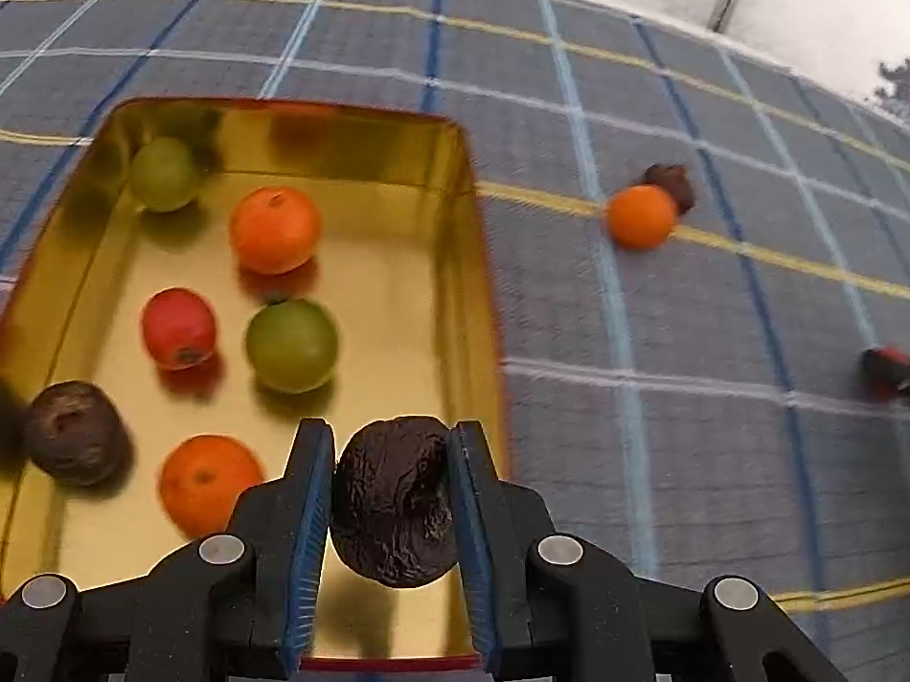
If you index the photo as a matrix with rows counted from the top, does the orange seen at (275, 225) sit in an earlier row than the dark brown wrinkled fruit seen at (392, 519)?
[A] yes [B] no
[A]
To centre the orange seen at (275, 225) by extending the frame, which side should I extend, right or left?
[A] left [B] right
[A]
